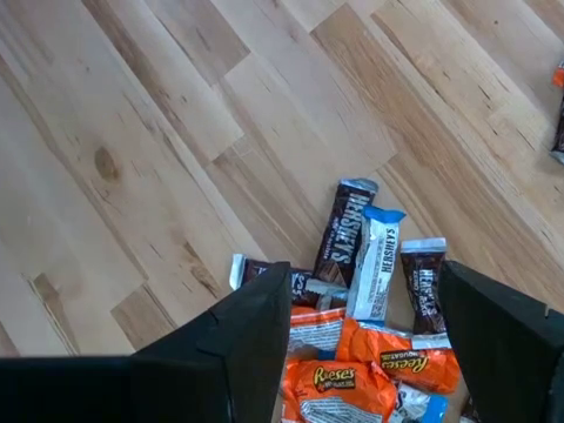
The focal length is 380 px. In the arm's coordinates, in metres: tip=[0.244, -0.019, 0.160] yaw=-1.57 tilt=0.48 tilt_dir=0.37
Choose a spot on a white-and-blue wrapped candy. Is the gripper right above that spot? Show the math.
White-and-blue wrapped candy: pixel (376, 264)
Spot straight below the gripper: (392, 259)
Gap right in the image ≈ -0.011 m
Gap up in the image ≈ -0.004 m
Image right, in the arm's axes = (cos(yaw), sin(yaw)) = (cos(-1.57), sin(-1.57)) = (0.001, -1.000)
Image up, in the arm's axes = (-sin(yaw), cos(yaw)) = (1.000, 0.001)
Move = gap right × image right + gap up × image up = -0.011 × (0.001, -1.000) + (-0.004) × (1.000, 0.001) = (-0.004, 0.011) m
Goal = tip + move = (0.244, -0.019) + (-0.004, 0.011) = (0.240, -0.008) m
Distance to move = √((-0.004)² + 0.011²) = 0.012 m
Lined up (within 0.02 m)? 0.012 < 0.02, so yes
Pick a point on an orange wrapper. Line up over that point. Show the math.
Orange wrapper: pixel (333, 382)
Spot straight below the gripper: (392, 259)
Gap right in the image ≈ -0.039 m
Gap up in the image ≈ -0.081 m
Image right, in the arm's axes = (cos(yaw), sin(yaw)) = (cos(-1.57), sin(-1.57)) = (0.001, -1.000)
Image up, in the arm's axes = (-sin(yaw), cos(yaw)) = (1.000, 0.001)
Move = gap right × image right + gap up × image up = -0.039 × (0.001, -1.000) + (-0.081) × (1.000, 0.001) = (-0.081, 0.039) m
Goal = tip + move = (0.244, -0.019) + (-0.081, 0.039) = (0.163, 0.020) m
Distance to move = √((-0.081)² + 0.039²) = 0.090 m
Already lined up (within 0.02 m)? 0.090 ≥ 0.02, so no
